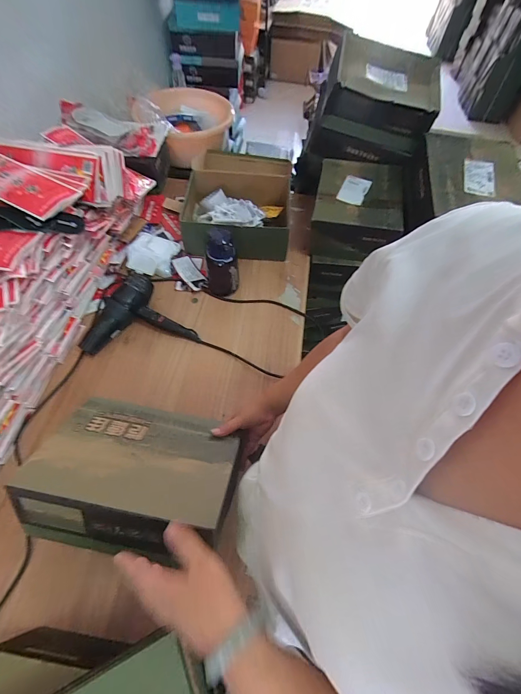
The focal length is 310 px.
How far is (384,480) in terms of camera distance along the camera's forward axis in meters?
0.190

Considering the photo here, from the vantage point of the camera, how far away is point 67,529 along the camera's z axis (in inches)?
18.57

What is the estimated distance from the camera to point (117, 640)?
1.634ft

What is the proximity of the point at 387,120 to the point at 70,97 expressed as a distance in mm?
1260

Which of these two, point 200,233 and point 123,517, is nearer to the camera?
point 123,517

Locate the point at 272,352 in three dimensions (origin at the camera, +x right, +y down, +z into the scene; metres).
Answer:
(0.032, 0.016, 0.806)

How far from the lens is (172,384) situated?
74.6cm

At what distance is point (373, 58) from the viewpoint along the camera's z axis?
900 mm

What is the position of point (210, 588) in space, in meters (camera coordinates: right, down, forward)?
(-0.047, 0.224, 0.284)

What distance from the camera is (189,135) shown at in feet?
3.825

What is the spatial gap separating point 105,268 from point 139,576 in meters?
0.798

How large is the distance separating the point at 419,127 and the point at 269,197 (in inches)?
19.73

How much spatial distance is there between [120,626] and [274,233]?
94.1cm

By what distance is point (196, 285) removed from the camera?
0.920m

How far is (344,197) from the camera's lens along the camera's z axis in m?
0.928

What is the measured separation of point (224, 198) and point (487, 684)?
107.1cm

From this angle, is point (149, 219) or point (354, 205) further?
point (149, 219)

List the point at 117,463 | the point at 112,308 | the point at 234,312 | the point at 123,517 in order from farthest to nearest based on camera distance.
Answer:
the point at 234,312 → the point at 112,308 → the point at 117,463 → the point at 123,517

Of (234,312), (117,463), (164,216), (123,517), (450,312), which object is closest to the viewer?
(450,312)

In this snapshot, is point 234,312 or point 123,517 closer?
point 123,517

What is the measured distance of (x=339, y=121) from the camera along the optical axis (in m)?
0.949

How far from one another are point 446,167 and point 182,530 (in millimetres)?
1023

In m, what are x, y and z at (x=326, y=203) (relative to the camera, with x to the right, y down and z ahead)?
(0.197, -0.425, 0.906)
